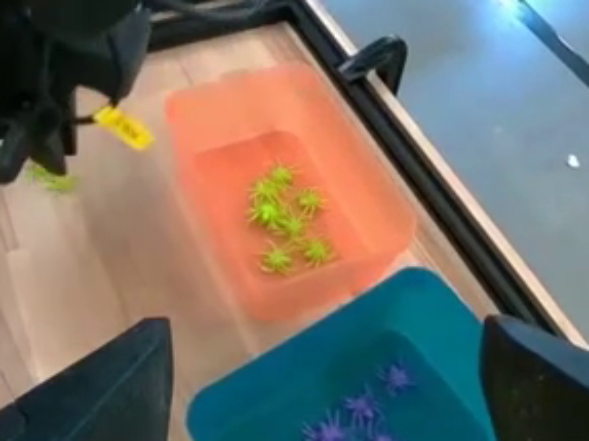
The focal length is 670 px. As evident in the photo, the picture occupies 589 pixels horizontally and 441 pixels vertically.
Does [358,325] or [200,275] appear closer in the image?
[358,325]

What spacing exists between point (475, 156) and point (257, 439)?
4.917ft

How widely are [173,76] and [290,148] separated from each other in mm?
135

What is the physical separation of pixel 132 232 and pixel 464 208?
10.23 inches

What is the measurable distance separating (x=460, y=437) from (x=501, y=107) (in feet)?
5.367

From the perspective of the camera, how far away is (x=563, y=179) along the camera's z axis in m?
1.781

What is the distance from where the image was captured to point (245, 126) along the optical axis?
0.567 metres

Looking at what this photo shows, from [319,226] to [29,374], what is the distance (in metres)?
0.235

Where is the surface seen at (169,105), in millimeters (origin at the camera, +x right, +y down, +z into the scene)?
(-95, -87, 504)

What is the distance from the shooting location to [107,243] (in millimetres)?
497

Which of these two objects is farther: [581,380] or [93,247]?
[93,247]

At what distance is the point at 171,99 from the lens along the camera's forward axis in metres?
0.502

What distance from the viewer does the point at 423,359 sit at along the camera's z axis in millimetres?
461

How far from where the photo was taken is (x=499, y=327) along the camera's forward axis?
10.1 cm

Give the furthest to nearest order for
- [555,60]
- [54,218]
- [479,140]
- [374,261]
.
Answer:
[555,60], [479,140], [54,218], [374,261]

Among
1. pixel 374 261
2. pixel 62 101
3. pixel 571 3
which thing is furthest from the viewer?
pixel 571 3

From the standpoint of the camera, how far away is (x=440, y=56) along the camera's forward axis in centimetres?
203.7

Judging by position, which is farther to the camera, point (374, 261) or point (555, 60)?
point (555, 60)

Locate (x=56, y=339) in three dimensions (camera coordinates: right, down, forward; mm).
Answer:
(-162, 81, 446)

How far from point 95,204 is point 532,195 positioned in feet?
4.723

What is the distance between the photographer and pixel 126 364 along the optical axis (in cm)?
8.3

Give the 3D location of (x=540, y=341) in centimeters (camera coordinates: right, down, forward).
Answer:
(3.4, 1.7, 9.4)

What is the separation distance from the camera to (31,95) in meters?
0.384
